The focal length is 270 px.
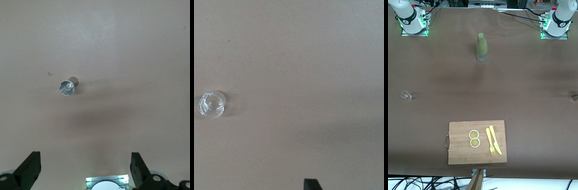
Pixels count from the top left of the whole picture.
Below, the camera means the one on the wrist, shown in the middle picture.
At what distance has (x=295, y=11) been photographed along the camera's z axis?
0.53 metres

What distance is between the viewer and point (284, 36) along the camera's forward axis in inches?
21.07

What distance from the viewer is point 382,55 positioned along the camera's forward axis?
572 mm

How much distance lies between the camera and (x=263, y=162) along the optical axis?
57.8 centimetres

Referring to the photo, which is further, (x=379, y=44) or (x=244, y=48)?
(x=379, y=44)

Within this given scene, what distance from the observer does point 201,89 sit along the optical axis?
1.735ft

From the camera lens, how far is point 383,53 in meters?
0.57

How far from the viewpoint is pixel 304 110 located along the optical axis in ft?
1.87

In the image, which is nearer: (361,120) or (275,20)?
(275,20)

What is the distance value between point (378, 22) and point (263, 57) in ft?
0.78

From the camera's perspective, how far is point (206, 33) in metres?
0.51

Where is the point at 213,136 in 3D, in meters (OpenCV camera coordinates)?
(-0.162, 0.090, 0.551)

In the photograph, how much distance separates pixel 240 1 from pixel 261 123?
0.25 metres

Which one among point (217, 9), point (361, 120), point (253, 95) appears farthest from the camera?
point (361, 120)

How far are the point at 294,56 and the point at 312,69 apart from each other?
4.8cm

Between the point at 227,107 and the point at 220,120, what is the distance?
0.03 m

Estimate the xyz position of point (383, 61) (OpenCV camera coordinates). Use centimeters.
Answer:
(19.0, -6.8, 57.5)

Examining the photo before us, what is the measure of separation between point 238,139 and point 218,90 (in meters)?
0.11

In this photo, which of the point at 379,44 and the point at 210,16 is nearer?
the point at 210,16

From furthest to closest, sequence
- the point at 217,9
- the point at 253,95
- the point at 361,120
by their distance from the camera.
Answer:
the point at 361,120 > the point at 253,95 > the point at 217,9

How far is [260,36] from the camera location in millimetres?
528

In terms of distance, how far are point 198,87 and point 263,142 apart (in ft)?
0.60

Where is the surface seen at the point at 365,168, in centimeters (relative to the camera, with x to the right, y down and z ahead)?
(16.3, 16.0, 61.4)
